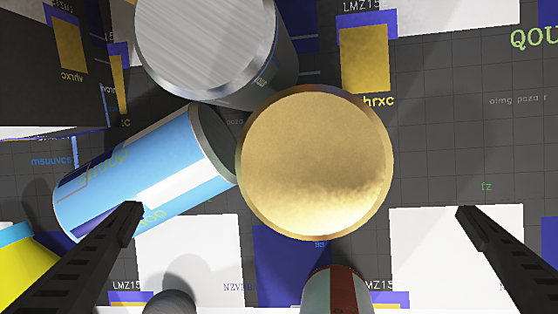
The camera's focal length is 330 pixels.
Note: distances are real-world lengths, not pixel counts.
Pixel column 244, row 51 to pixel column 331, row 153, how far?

6 cm.

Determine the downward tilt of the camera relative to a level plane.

80 degrees.

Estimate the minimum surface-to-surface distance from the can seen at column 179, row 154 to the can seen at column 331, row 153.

2 cm.

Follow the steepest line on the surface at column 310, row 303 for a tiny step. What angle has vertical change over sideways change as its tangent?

90 degrees.

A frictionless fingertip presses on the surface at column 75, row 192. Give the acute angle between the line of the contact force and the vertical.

23 degrees.

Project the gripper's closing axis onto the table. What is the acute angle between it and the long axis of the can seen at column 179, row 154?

29 degrees.

